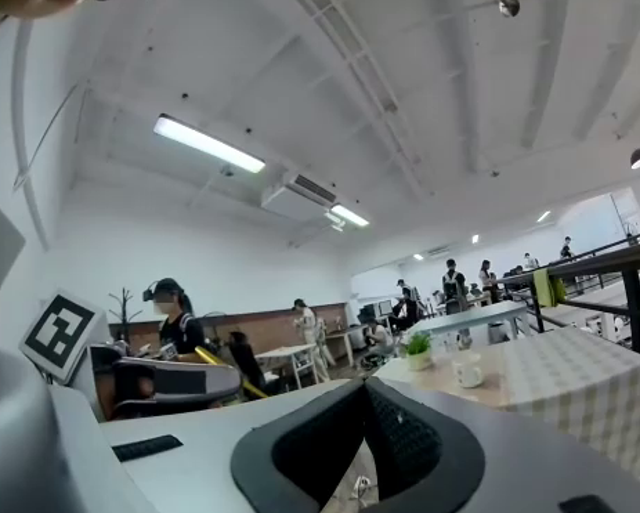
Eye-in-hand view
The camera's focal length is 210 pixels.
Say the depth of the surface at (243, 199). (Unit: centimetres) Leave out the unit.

341.1

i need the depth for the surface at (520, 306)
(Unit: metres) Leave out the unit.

1.259

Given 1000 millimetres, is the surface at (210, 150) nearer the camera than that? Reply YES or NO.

NO

